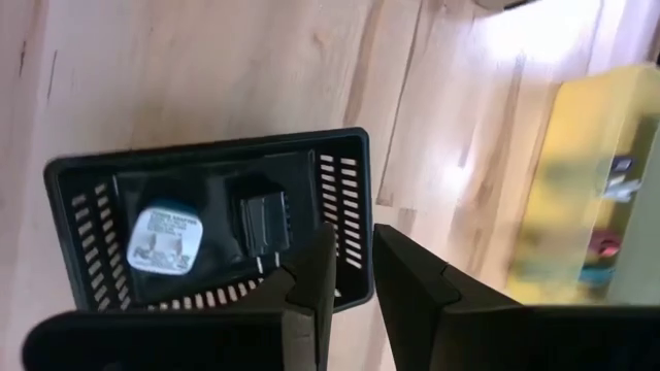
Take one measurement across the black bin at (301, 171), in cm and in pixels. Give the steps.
True size: about 15.6 cm
Edges: (62, 248), (371, 217)
Size in the image = sqrt((371 - 62)^2 + (248 - 217)^2) = 311 px
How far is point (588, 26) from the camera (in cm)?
34.7
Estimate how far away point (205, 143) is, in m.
0.164
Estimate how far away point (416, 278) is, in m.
0.070
